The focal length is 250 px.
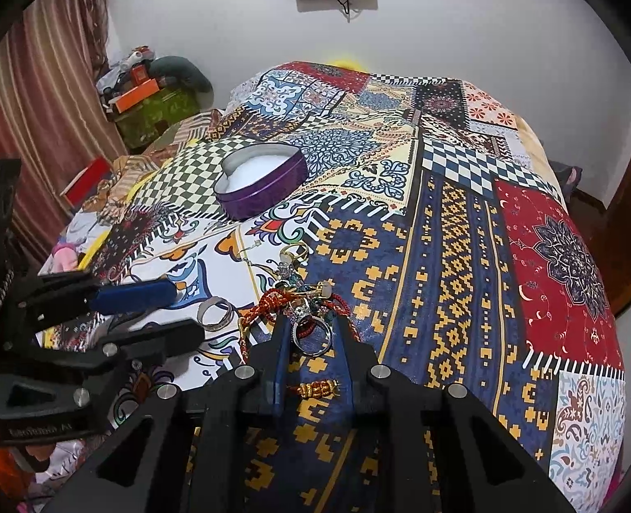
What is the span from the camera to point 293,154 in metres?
0.239

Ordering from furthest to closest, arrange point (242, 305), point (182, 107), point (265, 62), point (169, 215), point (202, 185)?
1. point (182, 107)
2. point (265, 62)
3. point (202, 185)
4. point (169, 215)
5. point (242, 305)

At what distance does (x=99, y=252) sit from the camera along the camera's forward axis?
0.299 meters

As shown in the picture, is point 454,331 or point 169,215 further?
point 169,215

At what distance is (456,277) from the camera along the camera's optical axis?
0.138 m

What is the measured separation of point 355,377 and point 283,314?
5.8cm

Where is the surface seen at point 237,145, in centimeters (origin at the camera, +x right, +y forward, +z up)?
(-12.5, 36.6, 17.8)

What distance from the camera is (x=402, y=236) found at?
0.543 feet

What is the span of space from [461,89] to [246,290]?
729mm

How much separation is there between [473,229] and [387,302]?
0.358 ft

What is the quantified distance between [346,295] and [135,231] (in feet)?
0.924

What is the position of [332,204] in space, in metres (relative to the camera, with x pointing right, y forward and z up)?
(0.013, 0.186, 0.038)

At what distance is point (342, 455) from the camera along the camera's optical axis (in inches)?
2.62

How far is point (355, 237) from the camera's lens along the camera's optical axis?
0.164 m

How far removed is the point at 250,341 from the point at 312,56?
147.4 cm

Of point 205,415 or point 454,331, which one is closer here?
point 205,415

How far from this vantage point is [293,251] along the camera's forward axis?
0.541ft

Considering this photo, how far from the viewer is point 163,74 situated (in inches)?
39.77

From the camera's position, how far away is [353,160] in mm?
246

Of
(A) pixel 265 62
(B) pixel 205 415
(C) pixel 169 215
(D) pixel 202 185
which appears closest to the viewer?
(B) pixel 205 415

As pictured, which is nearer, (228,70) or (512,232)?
(512,232)

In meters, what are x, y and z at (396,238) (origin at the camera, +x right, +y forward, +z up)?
(0.054, 0.164, 0.012)

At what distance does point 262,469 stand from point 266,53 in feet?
5.333
